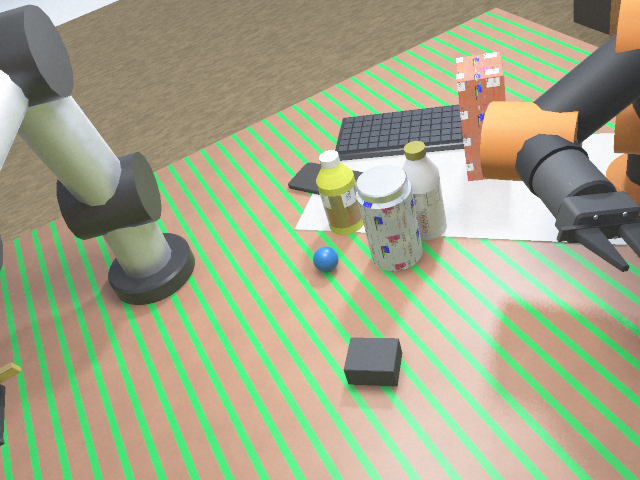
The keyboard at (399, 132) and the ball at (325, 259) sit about 0.357m from each other.
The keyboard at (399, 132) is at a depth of 1.231m.
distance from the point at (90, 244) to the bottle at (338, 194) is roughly 0.509m
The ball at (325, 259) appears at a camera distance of 0.997m.
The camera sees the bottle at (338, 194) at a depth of 1.020m.
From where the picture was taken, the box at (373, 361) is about 0.837m away.
